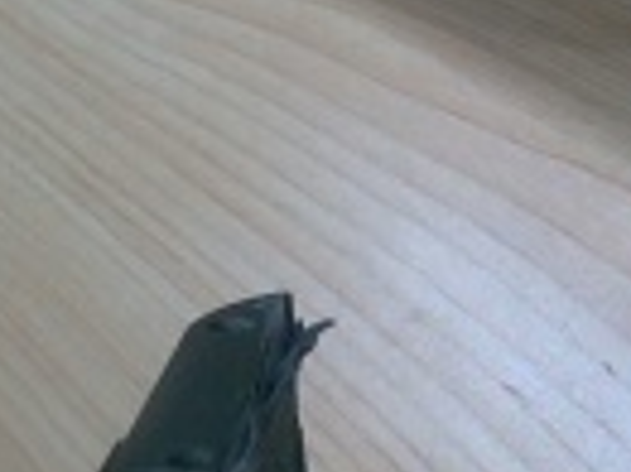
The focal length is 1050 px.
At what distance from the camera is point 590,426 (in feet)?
0.577

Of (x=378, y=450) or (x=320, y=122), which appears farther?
(x=320, y=122)

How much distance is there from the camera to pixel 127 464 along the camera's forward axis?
0.074 m

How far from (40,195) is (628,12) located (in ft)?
0.456

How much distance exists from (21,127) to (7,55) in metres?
0.027

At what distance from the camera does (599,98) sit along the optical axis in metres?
0.213

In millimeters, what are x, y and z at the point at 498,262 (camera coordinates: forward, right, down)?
(200, 36, 5)

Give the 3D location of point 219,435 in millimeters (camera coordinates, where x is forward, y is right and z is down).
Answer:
(77, -7, 15)

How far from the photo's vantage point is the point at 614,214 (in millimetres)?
197

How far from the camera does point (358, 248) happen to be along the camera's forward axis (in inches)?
8.39

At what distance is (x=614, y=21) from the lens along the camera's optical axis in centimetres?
22.3

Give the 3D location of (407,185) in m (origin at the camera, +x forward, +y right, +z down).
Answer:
(0.218, 0.019, -0.010)

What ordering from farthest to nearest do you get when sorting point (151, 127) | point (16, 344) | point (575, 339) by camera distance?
point (151, 127), point (16, 344), point (575, 339)

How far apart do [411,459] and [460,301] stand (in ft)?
0.107

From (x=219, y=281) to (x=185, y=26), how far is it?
78 millimetres

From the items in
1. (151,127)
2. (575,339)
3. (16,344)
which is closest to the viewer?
(575,339)

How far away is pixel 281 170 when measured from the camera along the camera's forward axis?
0.231 meters

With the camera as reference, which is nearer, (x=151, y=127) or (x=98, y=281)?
(x=98, y=281)

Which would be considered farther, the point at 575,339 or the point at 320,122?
the point at 320,122

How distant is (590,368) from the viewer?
182mm

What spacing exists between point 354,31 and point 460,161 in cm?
4.9

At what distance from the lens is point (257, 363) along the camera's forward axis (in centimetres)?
9.0
